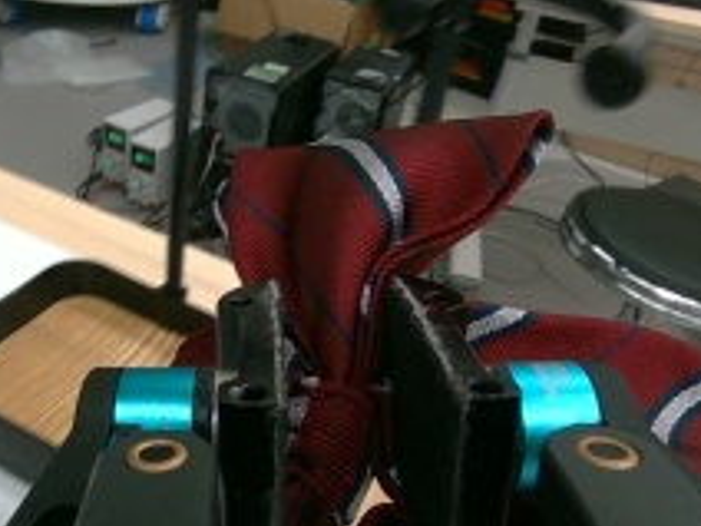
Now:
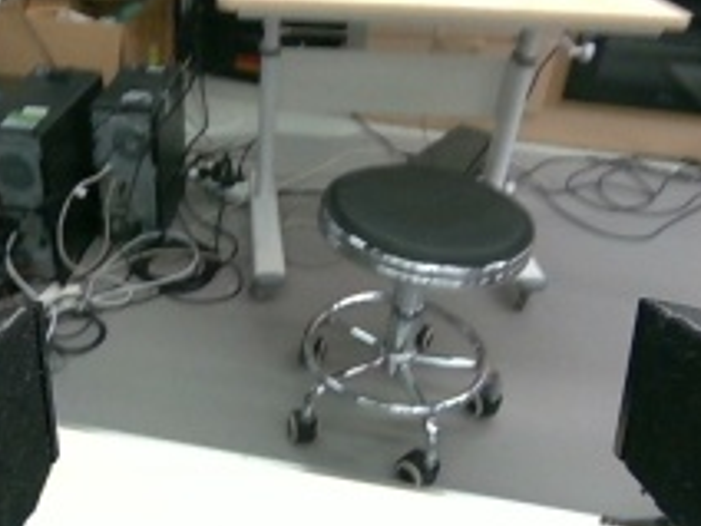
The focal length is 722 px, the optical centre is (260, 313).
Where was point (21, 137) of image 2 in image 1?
[260, 89]
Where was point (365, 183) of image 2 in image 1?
[616, 200]
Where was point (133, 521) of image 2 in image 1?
hidden
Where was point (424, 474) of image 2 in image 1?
hidden
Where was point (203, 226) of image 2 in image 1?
hidden
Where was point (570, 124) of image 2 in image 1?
out of view
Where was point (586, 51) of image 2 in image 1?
out of view
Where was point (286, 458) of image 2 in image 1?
hidden
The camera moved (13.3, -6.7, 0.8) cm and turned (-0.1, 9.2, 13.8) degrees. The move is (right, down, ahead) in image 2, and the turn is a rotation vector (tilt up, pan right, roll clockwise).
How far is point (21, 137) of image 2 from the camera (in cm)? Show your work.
Match in image 1: (260, 89)
Lens distortion: small
With the camera's turn undone = (260, 89) rotated by (0.1, -9.2, -13.8) degrees = (89, 104)
Parallax in x = 89 - 21 = 68 px
Pixels from centre = 89 - 260 = -171 px
Depth = (focal length · move right - pixels from centre · move ahead) / parallax = (722 · 13.3 - (-171) · 0.8) / 68 = (9602.6 - (-136.8)) / 68 = 9739.4 / 68 = 143.2 cm
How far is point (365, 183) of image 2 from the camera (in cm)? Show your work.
Match in image 1: (616, 200)
Lens distortion: small
With the camera's turn undone = (616, 200) rotated by (0.1, -9.2, -13.8) degrees = (448, 142)
Parallax in x = 448 - 365 = 83 px
Pixels from centre = 448 - 260 = 188 px
Depth = (focal length · move right - pixels from centre · move ahead) / parallax = (722 · 13.3 - 188 · 0.8) / 83 = (9602.6 - 150.4) / 83 = 9452.2 / 83 = 113.9 cm
